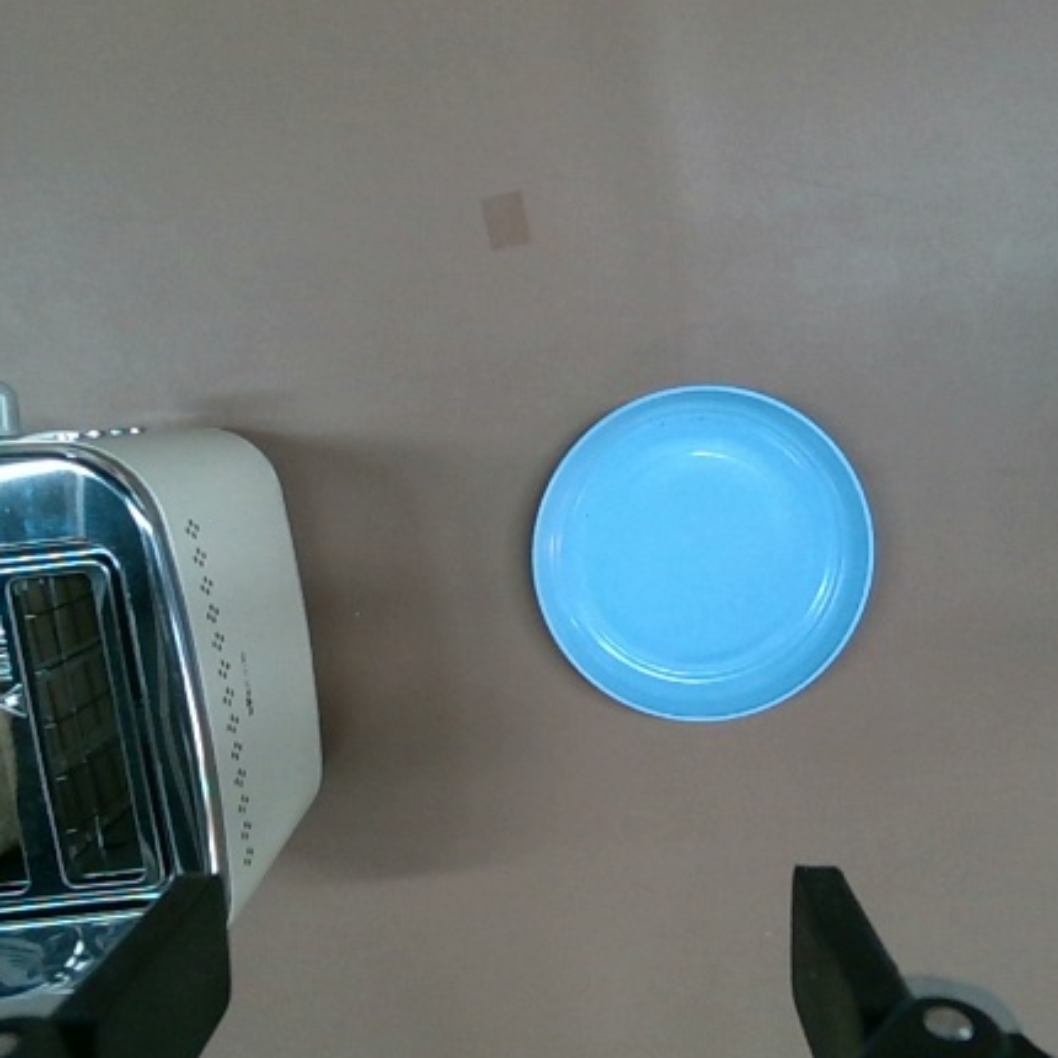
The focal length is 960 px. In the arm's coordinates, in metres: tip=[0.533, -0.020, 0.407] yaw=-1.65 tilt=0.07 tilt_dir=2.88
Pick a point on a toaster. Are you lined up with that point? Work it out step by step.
Toaster: pixel (116, 564)
Spot straight below the gripper: (568, 523)
Error right in the picture ≈ -0.185 m
Error up in the picture ≈ 0.012 m (as if seen from straight overhead; perspective puts the point's pixel below the landing spot)
Picture right, in the arm's axes = (cos(yaw), sin(yaw)) = (cos(-1.65), sin(-1.65)) = (-0.079, -0.997)
Picture up, in the arm's axes = (-sin(yaw), cos(yaw)) = (0.997, -0.079)
Move = error right * picture right + error up * picture up = -0.185 * (-0.079, -0.997) + 0.012 * (0.997, -0.079) = (0.027, 0.183) m
Goal = tip + move = (0.533, -0.020) + (0.027, 0.183) = (0.560, 0.163) m
Distance to move = sqrt(0.027^2 + 0.183^2) = 0.185 m
Lined up (within 0.02 m)? 0.185 >= 0.02, so no
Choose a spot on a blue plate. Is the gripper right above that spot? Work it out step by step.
Blue plate: pixel (702, 564)
Spot straight below the gripper: (568, 523)
Error right in the picture ≈ 0.080 m
Error up in the picture ≈ -0.027 m
Picture right, in the arm's axes = (cos(yaw), sin(yaw)) = (cos(-1.65), sin(-1.65)) = (-0.079, -0.997)
Picture up, in the arm's axes = (-sin(yaw), cos(yaw)) = (0.997, -0.079)
Move = error right * picture right + error up * picture up = 0.080 * (-0.079, -0.997) + (-0.027) * (0.997, -0.079) = (-0.033, -0.078) m
Goal = tip + move = (0.533, -0.020) + (-0.033, -0.078) = (0.500, -0.098) m
Distance to move = sqrt((-0.033)^2 + (-0.078)^2) = 0.085 m
Lined up (within 0.02 m)? 0.085 >= 0.02, so no
